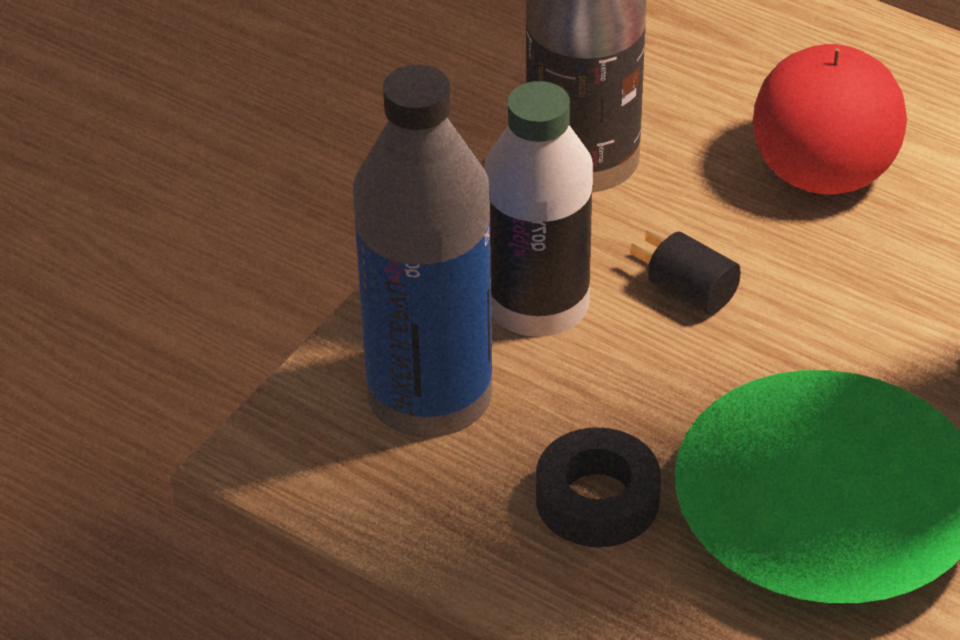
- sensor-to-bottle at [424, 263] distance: 4 ft
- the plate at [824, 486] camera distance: 4 ft
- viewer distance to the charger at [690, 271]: 4 ft
